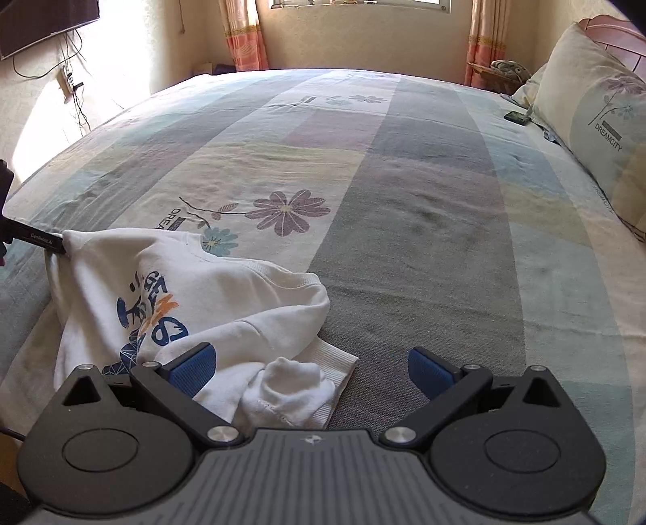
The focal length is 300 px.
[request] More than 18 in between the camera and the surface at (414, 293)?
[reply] No
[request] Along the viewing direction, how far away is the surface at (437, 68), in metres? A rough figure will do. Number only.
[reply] 1.69
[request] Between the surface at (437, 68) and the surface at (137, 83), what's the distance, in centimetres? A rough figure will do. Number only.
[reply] 221
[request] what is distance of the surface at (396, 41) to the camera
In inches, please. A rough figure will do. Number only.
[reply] 65
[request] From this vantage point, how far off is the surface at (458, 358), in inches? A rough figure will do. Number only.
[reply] 9
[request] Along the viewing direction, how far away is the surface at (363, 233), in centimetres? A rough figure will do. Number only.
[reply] 35
